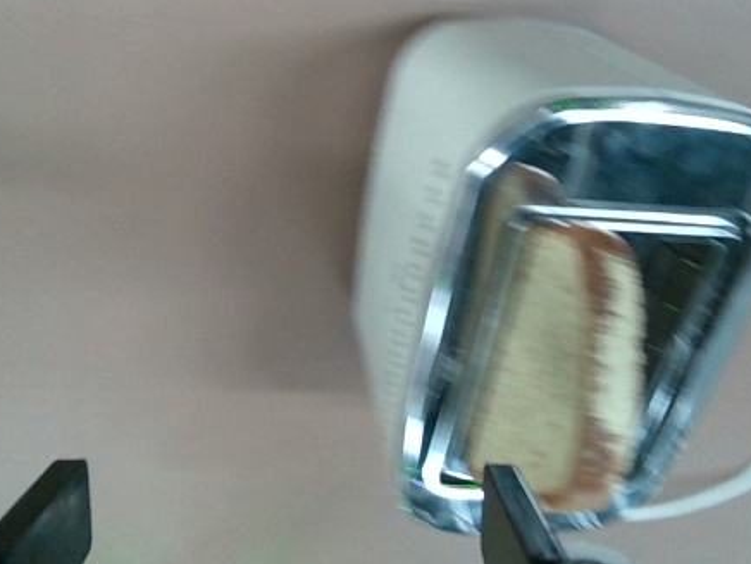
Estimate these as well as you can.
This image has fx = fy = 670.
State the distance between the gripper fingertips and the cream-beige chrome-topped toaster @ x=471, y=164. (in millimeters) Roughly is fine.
My estimate: 150 millimeters.
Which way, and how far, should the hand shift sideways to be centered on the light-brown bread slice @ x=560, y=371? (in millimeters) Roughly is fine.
About 96 millimeters right.
